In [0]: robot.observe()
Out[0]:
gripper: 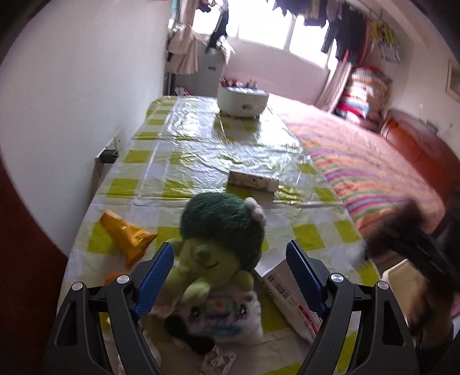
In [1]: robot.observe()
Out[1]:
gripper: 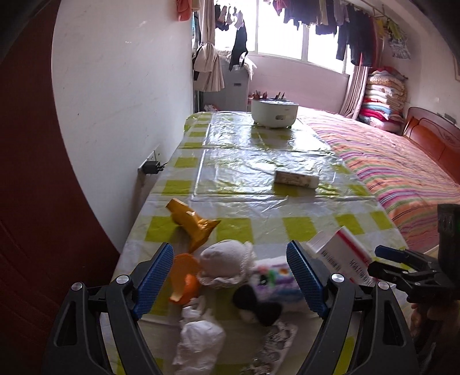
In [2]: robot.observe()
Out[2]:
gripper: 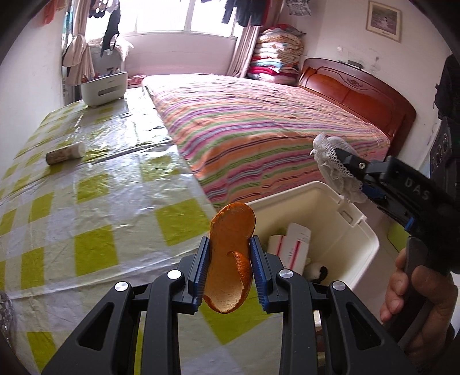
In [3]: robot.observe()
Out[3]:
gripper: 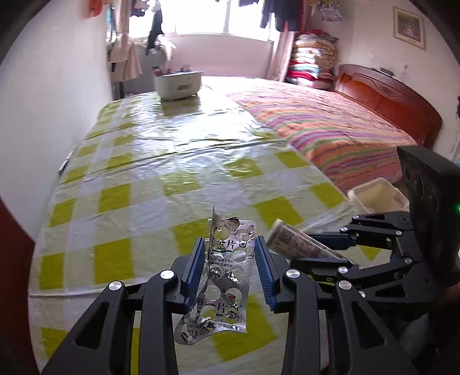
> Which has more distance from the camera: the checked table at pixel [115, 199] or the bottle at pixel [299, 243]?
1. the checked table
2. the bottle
1. the checked table
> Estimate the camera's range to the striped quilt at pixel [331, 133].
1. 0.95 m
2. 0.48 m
2. 0.48 m
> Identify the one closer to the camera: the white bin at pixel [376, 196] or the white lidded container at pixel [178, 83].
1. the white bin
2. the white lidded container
1. the white bin
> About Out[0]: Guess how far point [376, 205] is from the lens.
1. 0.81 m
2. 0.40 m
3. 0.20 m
2. 0.40 m
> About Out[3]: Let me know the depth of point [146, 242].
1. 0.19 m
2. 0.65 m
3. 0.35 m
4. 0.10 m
1. 0.19 m
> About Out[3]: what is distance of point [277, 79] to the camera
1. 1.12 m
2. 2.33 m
2. 2.33 m
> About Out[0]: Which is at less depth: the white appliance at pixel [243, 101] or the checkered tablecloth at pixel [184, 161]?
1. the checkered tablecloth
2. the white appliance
1. the checkered tablecloth
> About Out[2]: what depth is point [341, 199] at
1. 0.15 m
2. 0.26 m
2. 0.26 m
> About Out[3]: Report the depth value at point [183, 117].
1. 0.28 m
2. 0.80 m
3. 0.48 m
3. 0.48 m
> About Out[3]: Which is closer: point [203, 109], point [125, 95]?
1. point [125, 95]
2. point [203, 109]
2. point [203, 109]
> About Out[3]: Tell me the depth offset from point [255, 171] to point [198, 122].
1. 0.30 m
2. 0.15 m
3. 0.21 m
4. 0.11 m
2. 0.15 m
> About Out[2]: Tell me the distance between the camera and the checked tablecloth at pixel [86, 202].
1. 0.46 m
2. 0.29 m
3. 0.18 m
3. 0.18 m
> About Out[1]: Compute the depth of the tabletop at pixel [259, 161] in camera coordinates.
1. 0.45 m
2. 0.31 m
1. 0.45 m
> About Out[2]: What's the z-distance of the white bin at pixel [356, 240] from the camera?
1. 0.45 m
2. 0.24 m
2. 0.24 m
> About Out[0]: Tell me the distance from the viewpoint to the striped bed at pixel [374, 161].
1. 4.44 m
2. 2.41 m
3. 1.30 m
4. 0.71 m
4. 0.71 m
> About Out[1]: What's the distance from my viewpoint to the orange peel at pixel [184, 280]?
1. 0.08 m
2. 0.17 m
2. 0.17 m
